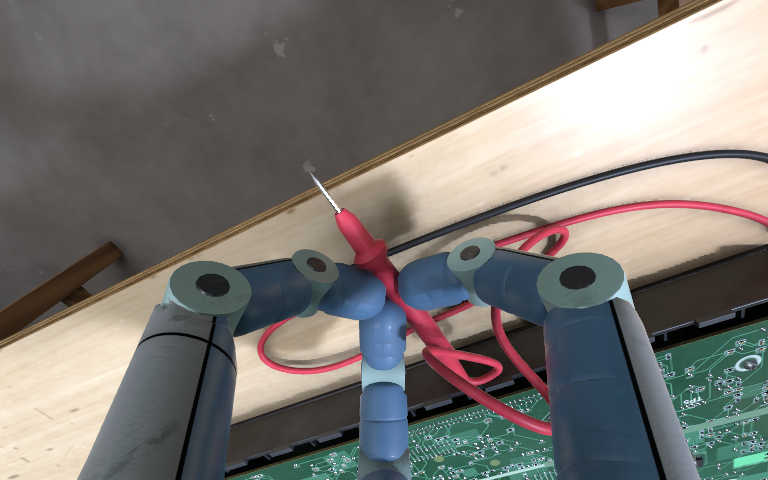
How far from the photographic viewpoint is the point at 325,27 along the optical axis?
0.748 meters

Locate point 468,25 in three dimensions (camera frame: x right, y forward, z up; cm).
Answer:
(19.5, 74.7, 49.4)

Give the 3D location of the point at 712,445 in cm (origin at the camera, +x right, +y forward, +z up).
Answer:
(18.4, 18.1, -11.5)

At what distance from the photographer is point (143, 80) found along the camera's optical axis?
2.618 feet

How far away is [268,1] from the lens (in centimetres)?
72.4

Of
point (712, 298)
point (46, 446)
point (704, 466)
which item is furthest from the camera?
point (46, 446)

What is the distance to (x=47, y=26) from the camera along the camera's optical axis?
744 mm

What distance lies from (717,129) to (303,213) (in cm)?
16.9

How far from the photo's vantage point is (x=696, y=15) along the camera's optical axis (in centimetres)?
10.9

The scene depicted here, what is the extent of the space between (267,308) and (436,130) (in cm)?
9.7

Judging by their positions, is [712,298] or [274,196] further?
[274,196]

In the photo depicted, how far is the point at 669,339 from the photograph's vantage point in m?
0.175

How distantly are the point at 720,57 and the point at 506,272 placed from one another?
4.58 inches

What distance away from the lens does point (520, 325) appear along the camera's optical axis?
0.571ft

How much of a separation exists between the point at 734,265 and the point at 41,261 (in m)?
1.549

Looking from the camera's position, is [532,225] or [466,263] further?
[532,225]

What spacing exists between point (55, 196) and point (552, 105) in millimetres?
1305

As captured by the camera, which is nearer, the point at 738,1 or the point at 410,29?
the point at 738,1

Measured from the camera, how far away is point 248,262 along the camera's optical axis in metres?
0.154

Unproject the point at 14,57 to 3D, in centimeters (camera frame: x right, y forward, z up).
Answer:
(-88.1, 77.3, 43.5)

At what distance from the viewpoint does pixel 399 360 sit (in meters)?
0.122

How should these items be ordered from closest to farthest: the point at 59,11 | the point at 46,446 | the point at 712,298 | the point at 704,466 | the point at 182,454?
1. the point at 182,454
2. the point at 712,298
3. the point at 704,466
4. the point at 46,446
5. the point at 59,11

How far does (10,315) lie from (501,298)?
1.091 m
